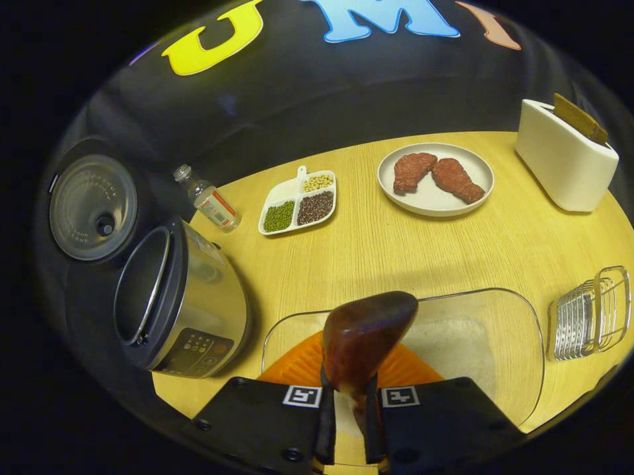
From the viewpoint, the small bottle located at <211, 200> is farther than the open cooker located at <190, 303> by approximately 20.7 cm.
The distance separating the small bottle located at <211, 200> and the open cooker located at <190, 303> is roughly 27.8 cm.
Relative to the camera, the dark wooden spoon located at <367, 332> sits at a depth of 6.3 cm.
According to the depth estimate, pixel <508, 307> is 15.7 cm from the camera.
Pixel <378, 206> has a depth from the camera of 34.9 cm.
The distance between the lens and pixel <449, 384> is 5.3 cm.
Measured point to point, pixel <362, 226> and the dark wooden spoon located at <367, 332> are 28.3 cm apart.
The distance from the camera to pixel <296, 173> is 53.7 cm.
